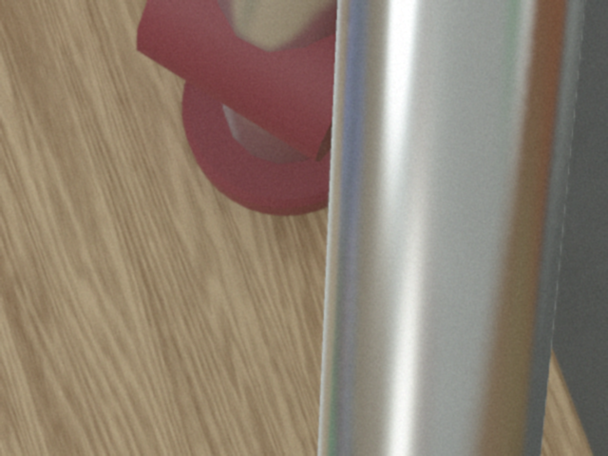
Prompt: Compared with the point at <398, 169>, is the point at <254, 195> closer to the camera? True or false?
Response: false

Prompt: The point at <419, 300> from the point at <78, 163>, distance?
Response: about 46.3 cm

Prompt: What is the direct line distance between the point at <412, 388> and the point at <254, 195>?
Response: about 39.5 cm

Prompt: What distance is there between the point at <398, 169> and the point at <442, 187>?
Response: about 1.2 cm

